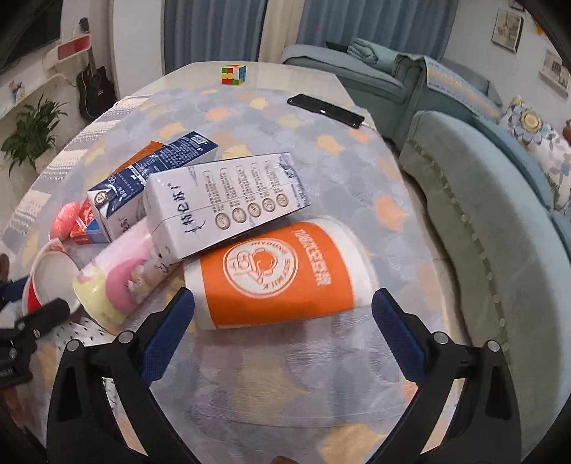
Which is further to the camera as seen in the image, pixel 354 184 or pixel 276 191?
pixel 354 184

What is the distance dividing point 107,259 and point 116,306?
3.3cm

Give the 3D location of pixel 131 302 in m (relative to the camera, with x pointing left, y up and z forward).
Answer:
(0.103, -0.047, 0.115)

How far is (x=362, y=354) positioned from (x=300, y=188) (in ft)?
0.497

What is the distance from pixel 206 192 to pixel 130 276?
0.076 m

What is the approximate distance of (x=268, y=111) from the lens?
37.6cm

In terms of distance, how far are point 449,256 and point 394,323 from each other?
856 millimetres

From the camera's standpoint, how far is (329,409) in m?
0.118

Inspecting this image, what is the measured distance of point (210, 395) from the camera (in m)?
0.115

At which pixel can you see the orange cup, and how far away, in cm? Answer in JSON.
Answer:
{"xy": [278, 275], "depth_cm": 13.0}

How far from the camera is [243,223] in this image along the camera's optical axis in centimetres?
14.4

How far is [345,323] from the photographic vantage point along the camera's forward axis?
0.163 m

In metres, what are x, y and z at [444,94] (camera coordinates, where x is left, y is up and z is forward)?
(-0.796, 0.694, 0.717)

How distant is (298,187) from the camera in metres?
0.193

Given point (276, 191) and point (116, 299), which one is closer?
point (116, 299)

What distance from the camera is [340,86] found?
646mm

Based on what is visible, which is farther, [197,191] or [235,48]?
[235,48]

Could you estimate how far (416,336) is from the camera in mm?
67
